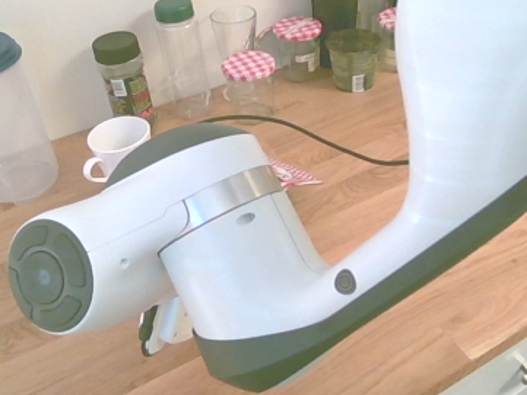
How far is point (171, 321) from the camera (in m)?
0.51
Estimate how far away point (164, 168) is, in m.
0.36
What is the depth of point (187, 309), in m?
0.54
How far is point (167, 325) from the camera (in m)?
0.51
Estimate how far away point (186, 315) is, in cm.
53.8
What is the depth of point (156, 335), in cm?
50.9
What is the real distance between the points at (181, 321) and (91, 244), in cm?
22.2
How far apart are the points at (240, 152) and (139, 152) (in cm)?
7.1
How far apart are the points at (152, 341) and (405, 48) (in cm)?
37.8
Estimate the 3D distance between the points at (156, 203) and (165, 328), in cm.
20.5
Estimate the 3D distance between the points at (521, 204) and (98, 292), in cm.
23.5
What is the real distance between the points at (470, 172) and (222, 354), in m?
0.20
